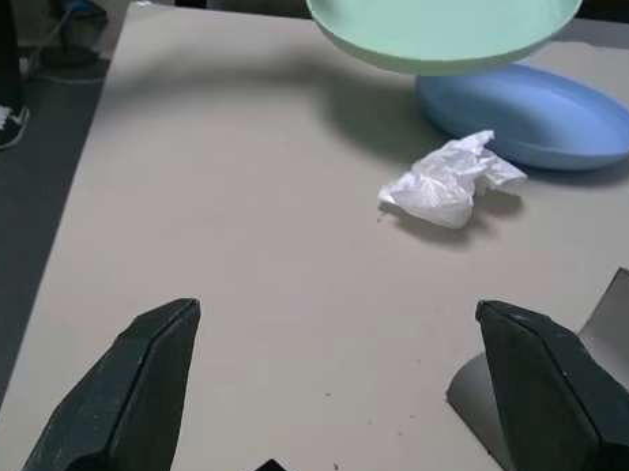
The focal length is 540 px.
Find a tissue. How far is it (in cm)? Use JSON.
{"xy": [436, 191], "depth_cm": 31.5}
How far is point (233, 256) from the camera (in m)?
0.281
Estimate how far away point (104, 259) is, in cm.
26.4
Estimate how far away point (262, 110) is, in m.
0.418
